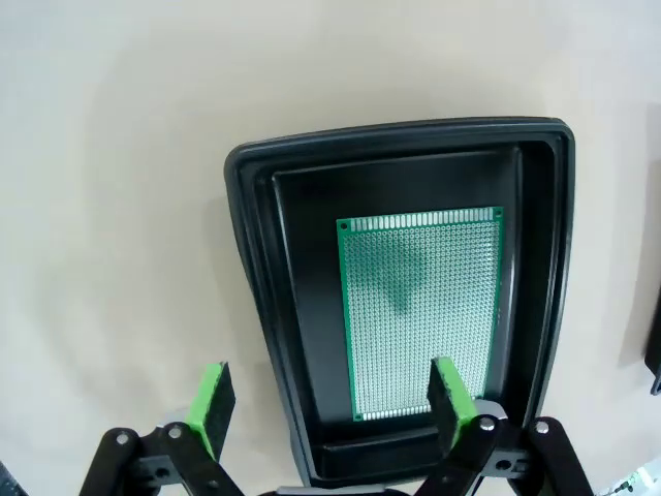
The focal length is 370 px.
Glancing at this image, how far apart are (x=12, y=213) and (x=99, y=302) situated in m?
0.075

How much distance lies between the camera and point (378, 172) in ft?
0.515

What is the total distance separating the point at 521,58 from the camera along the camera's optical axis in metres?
0.144

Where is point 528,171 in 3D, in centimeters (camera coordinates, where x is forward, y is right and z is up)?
(15.2, 9.1, 3.7)

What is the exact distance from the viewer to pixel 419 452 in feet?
0.641

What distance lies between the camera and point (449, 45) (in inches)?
5.59

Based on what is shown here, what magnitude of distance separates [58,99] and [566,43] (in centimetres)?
25.7

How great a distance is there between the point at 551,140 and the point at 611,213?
0.288 ft

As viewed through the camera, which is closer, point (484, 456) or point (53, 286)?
point (484, 456)

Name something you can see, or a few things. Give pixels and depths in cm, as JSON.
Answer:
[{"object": "flat green BCB", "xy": [418, 311], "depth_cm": 18.0}]

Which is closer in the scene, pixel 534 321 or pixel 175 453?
pixel 175 453

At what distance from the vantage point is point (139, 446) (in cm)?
9.0

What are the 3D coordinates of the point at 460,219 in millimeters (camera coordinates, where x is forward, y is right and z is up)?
(165, 60, 15)

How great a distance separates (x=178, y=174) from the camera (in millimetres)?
153

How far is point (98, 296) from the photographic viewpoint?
16.9 centimetres

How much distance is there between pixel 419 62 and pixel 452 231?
3.10 inches

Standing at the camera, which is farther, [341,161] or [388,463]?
[388,463]

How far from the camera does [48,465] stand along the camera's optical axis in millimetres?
217
